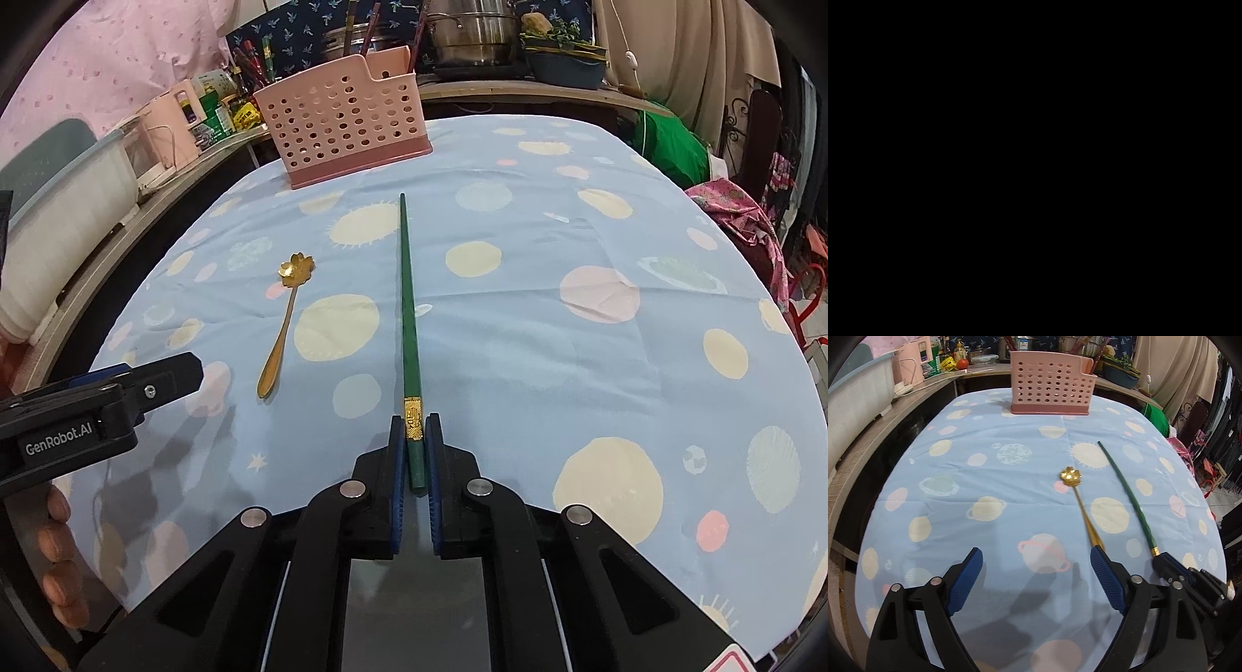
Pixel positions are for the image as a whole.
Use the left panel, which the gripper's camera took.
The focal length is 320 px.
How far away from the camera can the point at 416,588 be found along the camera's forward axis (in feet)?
0.300

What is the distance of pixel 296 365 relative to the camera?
0.167 meters

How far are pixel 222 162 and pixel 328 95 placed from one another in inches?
20.18

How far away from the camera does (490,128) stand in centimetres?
37.0

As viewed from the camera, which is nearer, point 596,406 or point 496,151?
point 596,406

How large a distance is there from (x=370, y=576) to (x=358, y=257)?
0.193 m

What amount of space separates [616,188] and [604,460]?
0.248 meters

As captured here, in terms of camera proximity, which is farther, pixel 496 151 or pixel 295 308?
pixel 496 151

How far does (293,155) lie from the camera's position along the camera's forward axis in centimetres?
32.1

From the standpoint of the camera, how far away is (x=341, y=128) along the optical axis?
0.973 feet

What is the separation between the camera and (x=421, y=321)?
0.549 feet

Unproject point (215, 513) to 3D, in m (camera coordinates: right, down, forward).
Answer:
(-0.099, 0.082, 0.120)

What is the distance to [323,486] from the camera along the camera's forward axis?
0.403 ft

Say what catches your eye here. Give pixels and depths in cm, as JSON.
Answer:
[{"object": "blue planet-print tablecloth", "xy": [543, 363], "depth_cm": 13.8}, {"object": "gold spoon", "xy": [284, 331], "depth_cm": 18.6}, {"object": "green chopstick", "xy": [409, 311], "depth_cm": 16.7}]

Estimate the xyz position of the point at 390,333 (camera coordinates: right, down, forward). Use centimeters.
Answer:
(-1.3, -0.7, 16.7)

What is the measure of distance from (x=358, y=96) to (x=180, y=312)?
288mm

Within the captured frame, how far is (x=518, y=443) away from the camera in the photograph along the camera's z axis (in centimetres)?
11.9

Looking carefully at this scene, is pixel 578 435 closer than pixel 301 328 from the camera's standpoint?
Yes
